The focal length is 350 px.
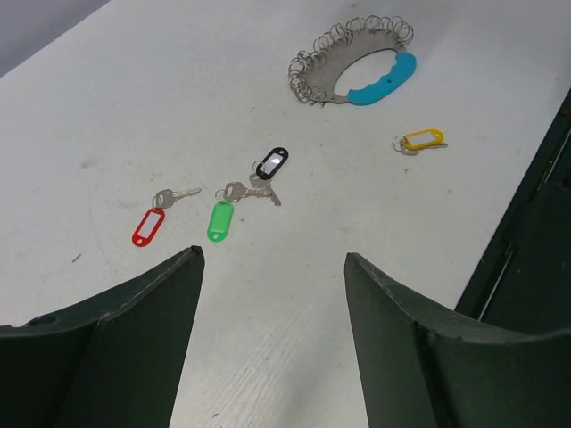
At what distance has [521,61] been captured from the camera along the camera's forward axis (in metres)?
0.45

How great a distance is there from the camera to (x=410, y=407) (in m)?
0.07

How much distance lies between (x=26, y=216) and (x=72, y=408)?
1.426ft

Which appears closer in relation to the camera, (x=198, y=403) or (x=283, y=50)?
(x=198, y=403)

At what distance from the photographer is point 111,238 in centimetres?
38.6

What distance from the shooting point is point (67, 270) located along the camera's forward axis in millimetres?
372

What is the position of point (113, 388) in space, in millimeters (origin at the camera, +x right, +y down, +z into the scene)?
(-37, 37, 76)

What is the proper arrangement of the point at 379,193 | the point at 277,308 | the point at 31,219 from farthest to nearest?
1. the point at 31,219
2. the point at 379,193
3. the point at 277,308

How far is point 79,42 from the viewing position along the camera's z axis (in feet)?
1.83

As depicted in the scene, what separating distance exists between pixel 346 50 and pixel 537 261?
35.4 centimetres

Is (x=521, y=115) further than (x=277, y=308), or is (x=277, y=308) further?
(x=521, y=115)

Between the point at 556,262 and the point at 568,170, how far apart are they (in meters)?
0.11

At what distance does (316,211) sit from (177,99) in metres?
0.26

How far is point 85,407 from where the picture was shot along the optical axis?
2.73 inches

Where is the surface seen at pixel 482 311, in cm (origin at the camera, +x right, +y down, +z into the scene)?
(18.1, 8.5, 31.7)

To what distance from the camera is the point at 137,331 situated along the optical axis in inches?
3.45

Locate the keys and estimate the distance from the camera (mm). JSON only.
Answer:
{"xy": [219, 219], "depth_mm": 380}

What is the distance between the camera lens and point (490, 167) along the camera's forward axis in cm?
38.3
